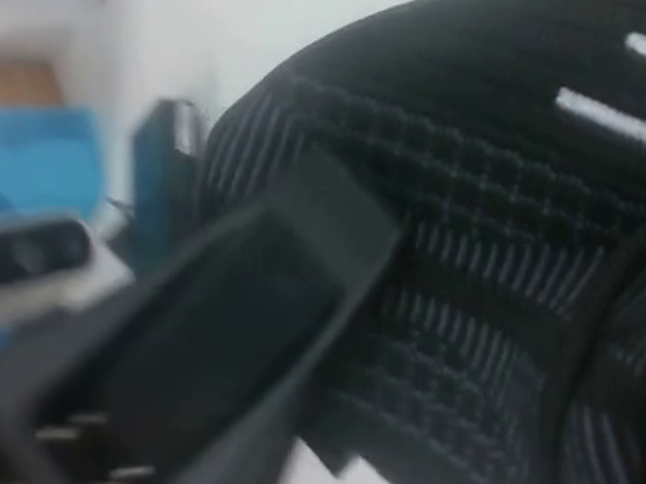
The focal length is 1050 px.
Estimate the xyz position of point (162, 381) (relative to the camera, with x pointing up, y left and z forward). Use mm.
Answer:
(-23, 27, 179)

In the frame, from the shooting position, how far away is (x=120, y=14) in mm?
1119

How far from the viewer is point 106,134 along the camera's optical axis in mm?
1145

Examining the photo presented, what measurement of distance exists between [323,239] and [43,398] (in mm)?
53

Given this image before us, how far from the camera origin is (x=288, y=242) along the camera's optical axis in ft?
0.59

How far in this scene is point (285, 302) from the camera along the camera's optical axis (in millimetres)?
179

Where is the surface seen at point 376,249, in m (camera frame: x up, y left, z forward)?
(-0.001, -0.009, 0.174)

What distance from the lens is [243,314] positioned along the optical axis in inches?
7.08

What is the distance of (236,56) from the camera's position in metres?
0.83

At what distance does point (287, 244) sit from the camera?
17.9cm

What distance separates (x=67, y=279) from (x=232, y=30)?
0.60 metres

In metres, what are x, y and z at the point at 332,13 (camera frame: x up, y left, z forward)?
(0.152, -0.006, 0.694)

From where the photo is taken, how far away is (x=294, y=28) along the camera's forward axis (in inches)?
29.29

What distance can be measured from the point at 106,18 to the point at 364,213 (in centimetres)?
104.7

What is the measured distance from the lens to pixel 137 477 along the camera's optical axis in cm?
17.5
